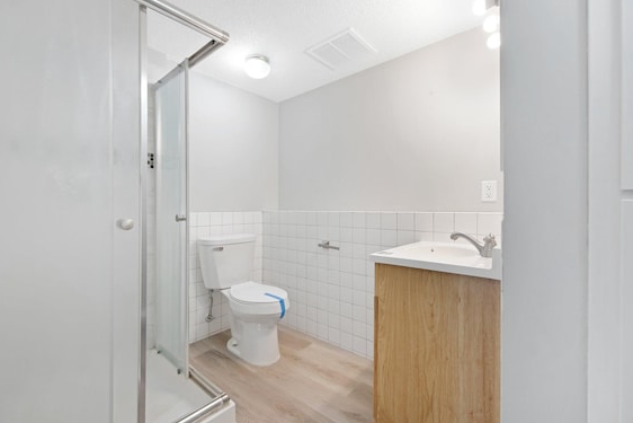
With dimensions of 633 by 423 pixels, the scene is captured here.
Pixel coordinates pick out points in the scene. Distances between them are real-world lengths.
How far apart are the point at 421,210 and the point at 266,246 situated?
1.38 metres

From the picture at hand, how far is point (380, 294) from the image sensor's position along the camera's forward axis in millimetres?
1133

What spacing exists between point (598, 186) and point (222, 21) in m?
1.78

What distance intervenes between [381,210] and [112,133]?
1.59m

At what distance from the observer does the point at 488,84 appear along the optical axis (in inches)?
58.4

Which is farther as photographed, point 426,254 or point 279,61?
point 279,61

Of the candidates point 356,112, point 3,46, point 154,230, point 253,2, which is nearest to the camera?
point 3,46

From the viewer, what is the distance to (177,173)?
1465 mm

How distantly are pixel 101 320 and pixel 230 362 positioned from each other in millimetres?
1071

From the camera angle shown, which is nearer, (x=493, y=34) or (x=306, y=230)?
(x=493, y=34)

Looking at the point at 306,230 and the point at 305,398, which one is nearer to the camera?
the point at 305,398

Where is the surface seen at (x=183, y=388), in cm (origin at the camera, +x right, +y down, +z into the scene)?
(-73, 96, 142)

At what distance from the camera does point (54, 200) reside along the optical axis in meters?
0.79

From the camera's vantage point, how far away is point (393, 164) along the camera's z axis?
184 centimetres

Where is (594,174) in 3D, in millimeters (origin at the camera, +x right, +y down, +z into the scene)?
(330, -45, 331)

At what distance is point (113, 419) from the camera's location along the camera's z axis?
3.02 feet

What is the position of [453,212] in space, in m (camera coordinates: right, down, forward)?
(0.80, 0.00, 1.59)

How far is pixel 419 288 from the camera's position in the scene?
104cm

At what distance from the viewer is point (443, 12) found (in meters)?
1.42

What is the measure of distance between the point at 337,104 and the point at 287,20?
0.79m

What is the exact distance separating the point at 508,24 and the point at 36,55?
47.8 inches

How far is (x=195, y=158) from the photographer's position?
198 cm

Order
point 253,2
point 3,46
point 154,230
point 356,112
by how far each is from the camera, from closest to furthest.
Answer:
point 3,46
point 253,2
point 154,230
point 356,112
